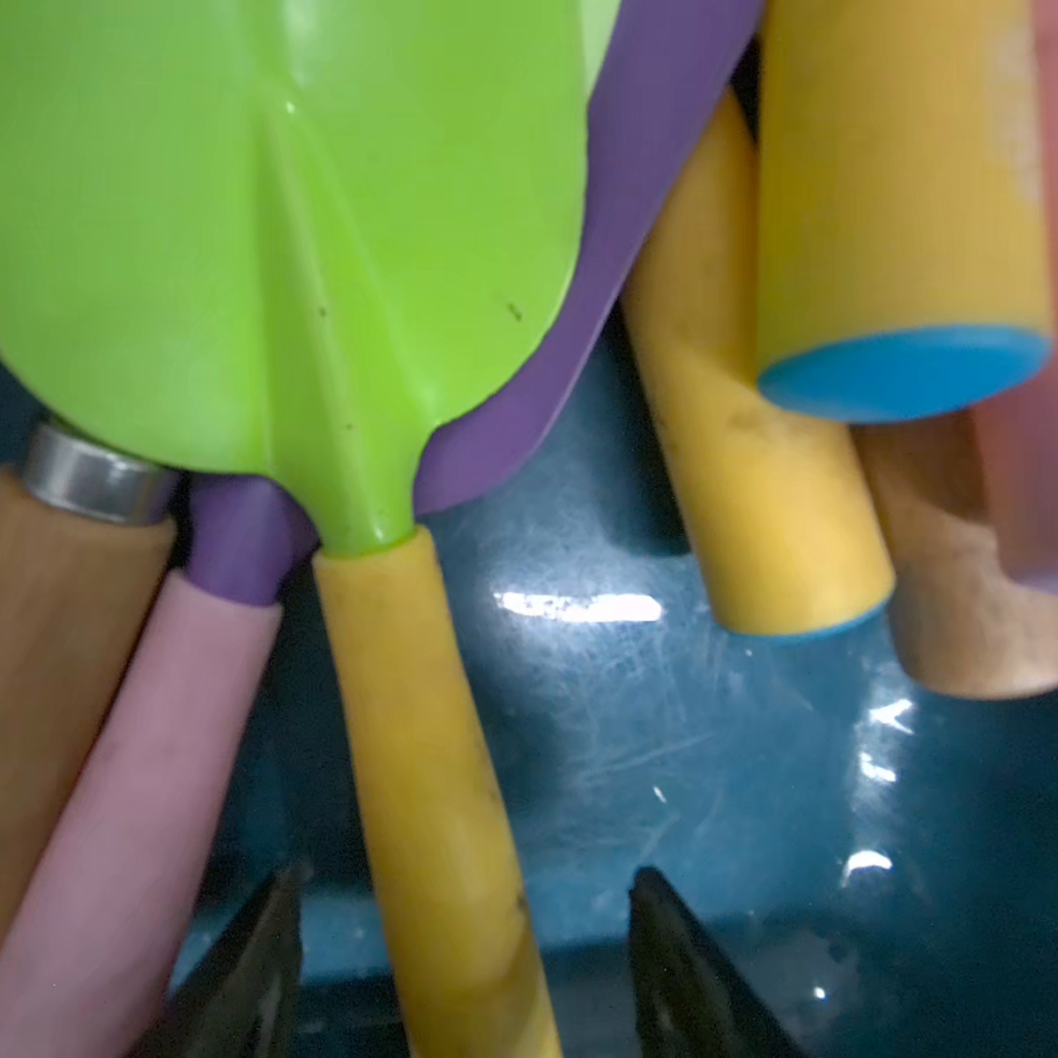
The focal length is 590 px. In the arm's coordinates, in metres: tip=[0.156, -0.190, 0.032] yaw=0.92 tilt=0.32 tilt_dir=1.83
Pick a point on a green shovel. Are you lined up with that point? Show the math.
Green shovel: pixel (313, 319)
Spot straight below the gripper: (475, 848)
Gap right in the image: about -0.020 m
Gap up in the image: about 0.076 m
Image right, in the arm's axes = (cos(yaw), sin(yaw)) = (cos(0.92), sin(0.92)) = (0.606, 0.796)
Image up, in the arm's axes = (-sin(yaw), cos(yaw)) = (-0.796, 0.606)
Move = gap right * image right + gap up * image up = -0.020 * (0.606, 0.796) + 0.076 * (-0.796, 0.606) = (-0.073, 0.030) m
Goal = tip + move = (0.156, -0.190) + (-0.073, 0.030) = (0.083, -0.160) m
Distance to move = sqrt((-0.073)^2 + 0.030^2) = 0.079 m
Lined up (within 0.02 m)? 0.079 >= 0.02, so no
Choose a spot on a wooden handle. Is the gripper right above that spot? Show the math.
Wooden handle: pixel (3, 688)
Spot straight below the gripper: (475, 848)
Gap right in the image: about -0.063 m
Gap up in the image: about 0.033 m
Image right, in the arm's axes = (cos(yaw), sin(yaw)) = (cos(0.92), sin(0.92)) = (0.606, 0.796)
Image up, in the arm's axes = (-sin(yaw), cos(yaw)) = (-0.796, 0.606)
Move = gap right * image right + gap up * image up = -0.063 * (0.606, 0.796) + 0.033 * (-0.796, 0.606) = (-0.064, -0.030) m
Goal = tip + move = (0.156, -0.190) + (-0.064, -0.030) = (0.092, -0.220) m
Distance to move = sqrt((-0.064)^2 + (-0.030)^2) = 0.071 m
Lined up (within 0.02 m)? 0.071 >= 0.02, so no
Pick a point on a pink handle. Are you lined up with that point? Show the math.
Pink handle: pixel (132, 778)
Spot straight below the gripper: (475, 848)
Gap right in the image: about -0.048 m
Gap up in the image: about 0.020 m
Image right, in the arm's axes = (cos(yaw), sin(yaw)) = (cos(0.92), sin(0.92)) = (0.606, 0.796)
Image up, in the arm's axes = (-sin(yaw), cos(yaw)) = (-0.796, 0.606)
Move = gap right * image right + gap up * image up = -0.048 * (0.606, 0.796) + 0.020 * (-0.796, 0.606) = (-0.045, -0.026) m
Goal = tip + move = (0.156, -0.190) + (-0.045, -0.026) = (0.111, -0.216) m
Distance to move = sqrt((-0.045)^2 + (-0.026)^2) = 0.052 m
Lined up (within 0.02 m)? 0.052 >= 0.02, so no
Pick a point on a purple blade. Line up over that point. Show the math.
Purple blade: pixel (644, 182)
Spot straight below the gripper: (475, 848)
Gap right in the image: about 0.023 m
Gap up in the image: about 0.093 m
Image right, in the arm's axes = (cos(yaw), sin(yaw)) = (cos(0.92), sin(0.92)) = (0.606, 0.796)
Image up, in the arm's axes = (-sin(yaw), cos(yaw)) = (-0.796, 0.606)
Move = gap right * image right + gap up * image up = 0.023 * (0.606, 0.796) + 0.093 * (-0.796, 0.606) = (-0.060, 0.075) m
Goal = tip + move = (0.156, -0.190) + (-0.060, 0.075) = (0.096, -0.115) m
Distance to move = sqrt((-0.060)^2 + 0.075^2) = 0.096 m
Lined up to begin with (within 0.02 m)? 0.096 >= 0.02, so no
